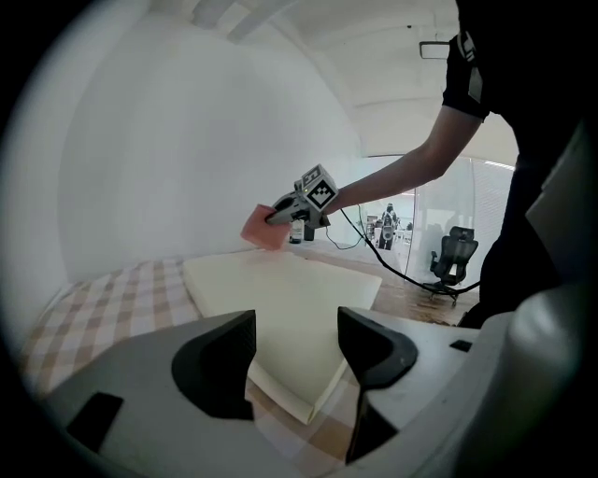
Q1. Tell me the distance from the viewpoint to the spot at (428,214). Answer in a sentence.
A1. The camera is 201.1 centimeters from the spot at (428,214).

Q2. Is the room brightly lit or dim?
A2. The room is brightly lit, with pale walls that look almost washed out.

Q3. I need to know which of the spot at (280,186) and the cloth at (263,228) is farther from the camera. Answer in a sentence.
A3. The farther one is the spot at (280,186).

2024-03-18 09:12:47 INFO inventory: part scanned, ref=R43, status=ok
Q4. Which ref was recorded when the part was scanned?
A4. The recorded ref was R43.

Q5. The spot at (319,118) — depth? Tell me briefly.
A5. Maybe 100.1 centimeters.

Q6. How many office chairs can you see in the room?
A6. There is one office chair in view.

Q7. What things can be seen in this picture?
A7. In view are a checkered cloth, a cream-coloured sheet, a pinkish object held in a gripper, a person in dark clothes, a cable, a black office chair and the near gripper's jaws.

